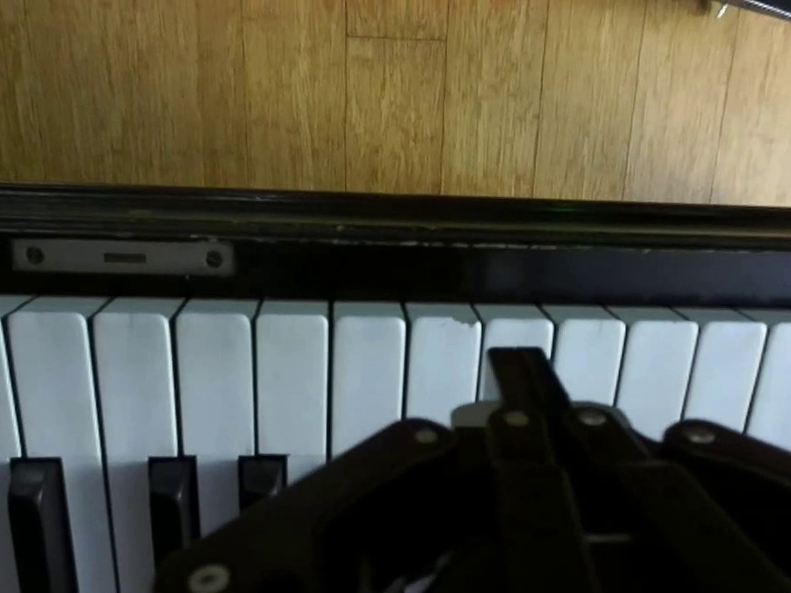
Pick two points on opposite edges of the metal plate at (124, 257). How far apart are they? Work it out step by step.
Actual span ~ 6.8 cm
Edges: (13, 255), (233, 259)
Span in the image = sqrt((233 - 13)**2 + (259 - 255)**2) = 220 px
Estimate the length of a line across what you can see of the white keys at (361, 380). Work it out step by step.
Actual span ~ 2.3 cm
Edges: (331, 379), (403, 383)
Span in the image = sqrt((403 - 331)**2 + (383 - 379)**2) = 72 px
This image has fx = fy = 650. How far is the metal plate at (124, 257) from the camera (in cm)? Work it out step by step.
Distance = focal length * actual span / span in the image = 650 * 6.8 / 220 = 20.1 cm
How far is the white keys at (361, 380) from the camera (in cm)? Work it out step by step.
Distance = focal length * actual span / span in the image = 650 * 2.3 / 72 = 20.8 cm
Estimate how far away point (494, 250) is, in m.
0.216
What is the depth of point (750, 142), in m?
0.946
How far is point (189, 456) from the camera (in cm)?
20.7
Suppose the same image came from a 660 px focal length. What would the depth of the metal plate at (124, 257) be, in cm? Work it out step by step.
Distance = focal length * actual span / span in the image = 660 * 6.8 / 220 = 20.4 cm
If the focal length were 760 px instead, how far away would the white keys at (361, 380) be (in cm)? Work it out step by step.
Distance = focal length * actual span / span in the image = 760 * 2.3 / 72 = 24.3 cm
